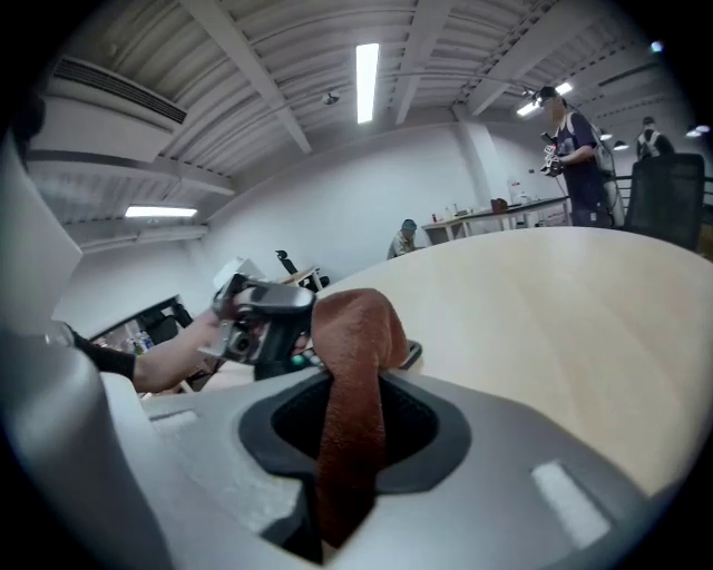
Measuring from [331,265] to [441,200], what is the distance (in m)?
2.500

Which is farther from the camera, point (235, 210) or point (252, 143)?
point (235, 210)

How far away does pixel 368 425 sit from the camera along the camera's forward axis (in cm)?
7.1

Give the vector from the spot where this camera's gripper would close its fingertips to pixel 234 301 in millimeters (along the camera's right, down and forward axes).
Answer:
(-150, -32, 80)

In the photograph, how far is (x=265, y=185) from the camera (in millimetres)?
2846

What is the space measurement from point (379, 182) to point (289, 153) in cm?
186.4

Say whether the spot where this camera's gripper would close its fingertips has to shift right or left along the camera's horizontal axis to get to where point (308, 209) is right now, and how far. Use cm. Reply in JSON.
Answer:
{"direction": "left", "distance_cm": 94.2}

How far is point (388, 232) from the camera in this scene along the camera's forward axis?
3.048 meters

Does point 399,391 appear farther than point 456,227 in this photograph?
No

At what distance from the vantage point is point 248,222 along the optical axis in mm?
3062

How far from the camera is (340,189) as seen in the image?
286.8cm

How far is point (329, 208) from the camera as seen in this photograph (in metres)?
2.969

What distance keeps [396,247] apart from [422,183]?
1.532m

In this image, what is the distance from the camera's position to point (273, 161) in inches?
105.80

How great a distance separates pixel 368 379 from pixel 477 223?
385.4 centimetres

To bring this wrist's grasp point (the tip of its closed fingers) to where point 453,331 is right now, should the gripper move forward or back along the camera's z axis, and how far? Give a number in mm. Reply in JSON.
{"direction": "forward", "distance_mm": 107}

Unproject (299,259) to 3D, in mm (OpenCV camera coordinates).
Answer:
(-1177, -501, 3248)

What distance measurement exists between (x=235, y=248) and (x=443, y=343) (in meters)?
4.224

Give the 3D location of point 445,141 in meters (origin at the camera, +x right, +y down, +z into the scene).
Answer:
(1.727, -2.835, 2.499)

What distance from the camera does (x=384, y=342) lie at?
0.314 ft

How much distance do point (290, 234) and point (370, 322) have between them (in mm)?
3464

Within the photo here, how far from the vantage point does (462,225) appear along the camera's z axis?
2.896 m

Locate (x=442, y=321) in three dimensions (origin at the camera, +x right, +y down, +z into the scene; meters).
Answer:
(0.134, 0.057, 0.245)

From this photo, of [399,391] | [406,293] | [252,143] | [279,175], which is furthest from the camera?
[279,175]

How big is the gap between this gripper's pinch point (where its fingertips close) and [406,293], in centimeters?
29.7

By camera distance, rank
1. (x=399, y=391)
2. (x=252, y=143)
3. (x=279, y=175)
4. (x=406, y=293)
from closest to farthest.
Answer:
(x=399, y=391), (x=406, y=293), (x=252, y=143), (x=279, y=175)
